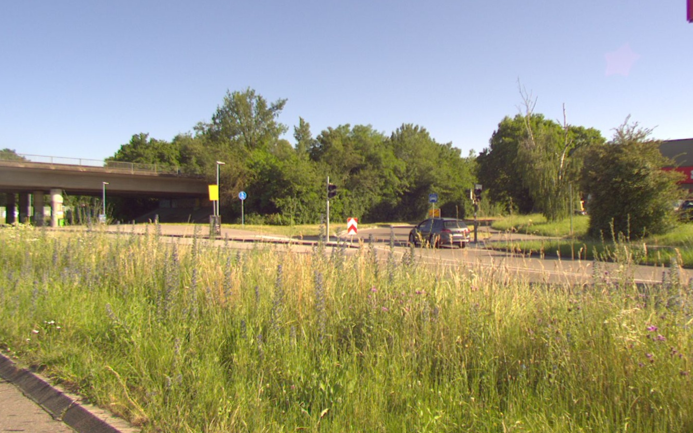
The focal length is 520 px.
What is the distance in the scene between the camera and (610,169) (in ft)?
87.8

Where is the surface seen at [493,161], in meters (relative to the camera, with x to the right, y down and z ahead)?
(19.08, -6.92, 66.12)

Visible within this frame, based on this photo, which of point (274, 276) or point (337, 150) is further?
point (337, 150)

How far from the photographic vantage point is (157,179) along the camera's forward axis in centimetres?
6428

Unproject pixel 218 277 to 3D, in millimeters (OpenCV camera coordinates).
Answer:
(-1479, 687, 6056)

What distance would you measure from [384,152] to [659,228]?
48.8m

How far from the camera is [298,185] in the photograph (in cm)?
6222

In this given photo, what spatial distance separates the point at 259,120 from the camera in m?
65.5

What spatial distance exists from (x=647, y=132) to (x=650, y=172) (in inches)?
134

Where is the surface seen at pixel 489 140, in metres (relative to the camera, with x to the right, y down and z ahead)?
(21.30, -11.05, 76.33)

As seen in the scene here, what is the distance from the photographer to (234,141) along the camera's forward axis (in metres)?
68.5

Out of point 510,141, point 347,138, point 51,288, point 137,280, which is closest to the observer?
point 137,280

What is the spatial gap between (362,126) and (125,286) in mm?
69595

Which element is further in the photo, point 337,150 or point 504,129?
point 337,150

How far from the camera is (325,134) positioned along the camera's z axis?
7591 centimetres

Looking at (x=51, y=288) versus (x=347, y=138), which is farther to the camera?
(x=347, y=138)

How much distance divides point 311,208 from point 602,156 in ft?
134

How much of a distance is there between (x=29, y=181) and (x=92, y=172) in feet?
20.1

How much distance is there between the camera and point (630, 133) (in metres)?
27.2

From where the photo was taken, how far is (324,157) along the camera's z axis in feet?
237

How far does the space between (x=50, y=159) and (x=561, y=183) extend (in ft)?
165

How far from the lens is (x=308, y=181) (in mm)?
62346

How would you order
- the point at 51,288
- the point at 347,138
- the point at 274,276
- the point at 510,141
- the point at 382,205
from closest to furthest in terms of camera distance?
the point at 274,276 → the point at 51,288 → the point at 510,141 → the point at 382,205 → the point at 347,138
